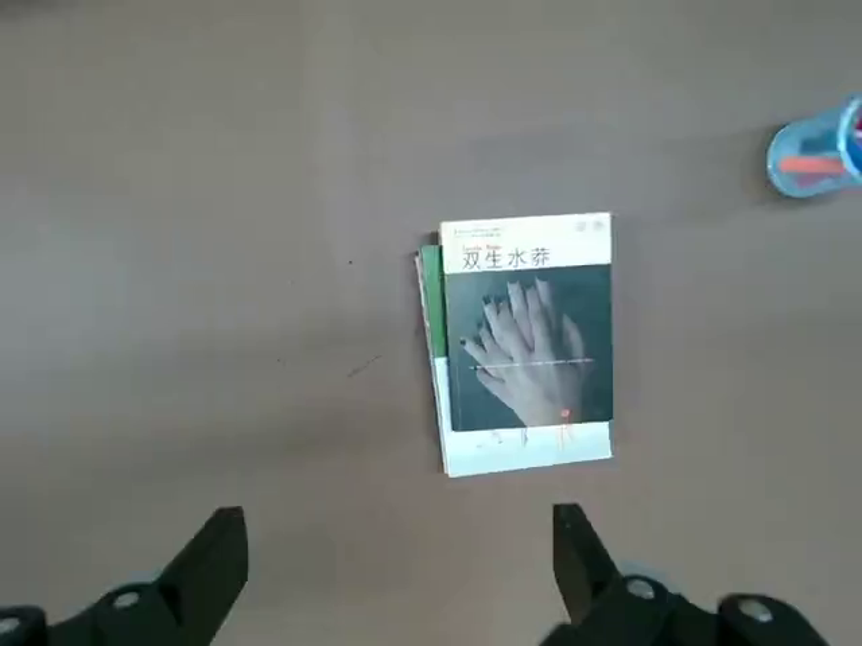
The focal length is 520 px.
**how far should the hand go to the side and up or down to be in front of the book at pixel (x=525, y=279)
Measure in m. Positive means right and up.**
[+0.099, +0.058]

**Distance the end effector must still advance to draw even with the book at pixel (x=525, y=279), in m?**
0.366

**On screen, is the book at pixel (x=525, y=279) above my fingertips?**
yes

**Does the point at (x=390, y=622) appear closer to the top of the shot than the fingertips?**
no

